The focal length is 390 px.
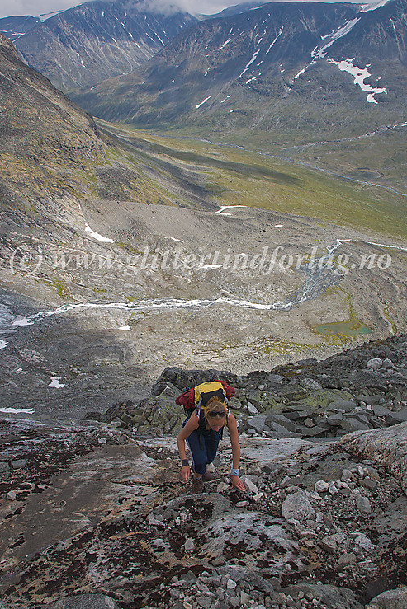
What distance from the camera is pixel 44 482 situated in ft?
27.8

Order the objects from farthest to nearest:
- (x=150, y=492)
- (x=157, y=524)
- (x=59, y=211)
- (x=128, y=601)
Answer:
(x=59, y=211) → (x=150, y=492) → (x=157, y=524) → (x=128, y=601)

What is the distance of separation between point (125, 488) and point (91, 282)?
41472 mm

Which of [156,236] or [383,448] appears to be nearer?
[383,448]

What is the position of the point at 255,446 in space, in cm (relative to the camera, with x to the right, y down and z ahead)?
(145, 397, 1107)

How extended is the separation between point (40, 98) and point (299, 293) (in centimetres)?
5732

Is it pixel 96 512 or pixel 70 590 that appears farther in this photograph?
pixel 96 512

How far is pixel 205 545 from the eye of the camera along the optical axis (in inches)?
235

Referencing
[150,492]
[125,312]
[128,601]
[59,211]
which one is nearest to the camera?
[128,601]

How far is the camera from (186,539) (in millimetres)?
6129

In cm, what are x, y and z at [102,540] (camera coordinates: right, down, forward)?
(-160, 373, 620)

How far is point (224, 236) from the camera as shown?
219ft

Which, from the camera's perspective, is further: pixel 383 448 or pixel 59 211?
pixel 59 211

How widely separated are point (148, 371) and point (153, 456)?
21.8m

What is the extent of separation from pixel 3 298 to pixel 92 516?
37.5m

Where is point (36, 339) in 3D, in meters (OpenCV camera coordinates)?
(-14.67, 3.10, 34.03)

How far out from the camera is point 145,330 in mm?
40161

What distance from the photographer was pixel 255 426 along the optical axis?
43.3ft

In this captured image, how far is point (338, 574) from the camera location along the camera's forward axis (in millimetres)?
5108

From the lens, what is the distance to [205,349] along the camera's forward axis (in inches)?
1507

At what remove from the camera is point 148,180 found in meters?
75.7

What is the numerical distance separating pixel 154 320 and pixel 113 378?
13284 mm

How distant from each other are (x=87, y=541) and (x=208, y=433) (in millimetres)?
2605
